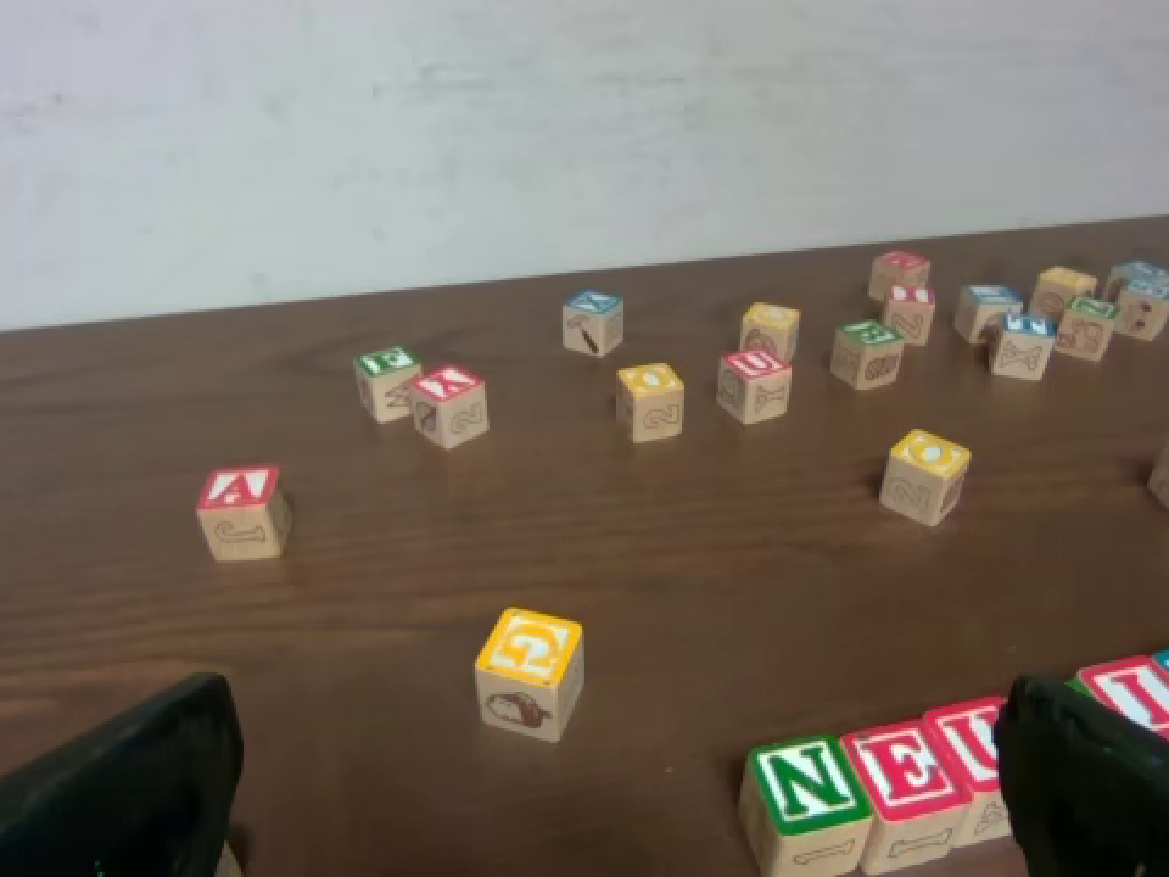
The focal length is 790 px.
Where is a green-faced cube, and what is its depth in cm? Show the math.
Location: (388, 369)
Edge pixels: (383, 352), (399, 418)
Apparent size = sqrt((399 - 383)**2 + (418 - 352)**2) = 68 px
Physical size ~ 3.8 cm
Depth = focal length * physical size / apparent size = 790 * 3.8 / 68 = 44.1 cm
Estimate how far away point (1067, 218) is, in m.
0.73
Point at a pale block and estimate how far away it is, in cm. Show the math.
Location: (242, 507)
Edge pixels: (241, 469), (248, 559)
Apparent size = sqrt((248 - 241)**2 + (559 - 469)**2) = 90 px
Physical size ~ 4.0 cm
Depth = focal length * physical size / apparent size = 790 * 4.0 / 90 = 35.1 cm
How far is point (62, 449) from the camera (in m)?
0.43
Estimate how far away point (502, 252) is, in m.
0.61
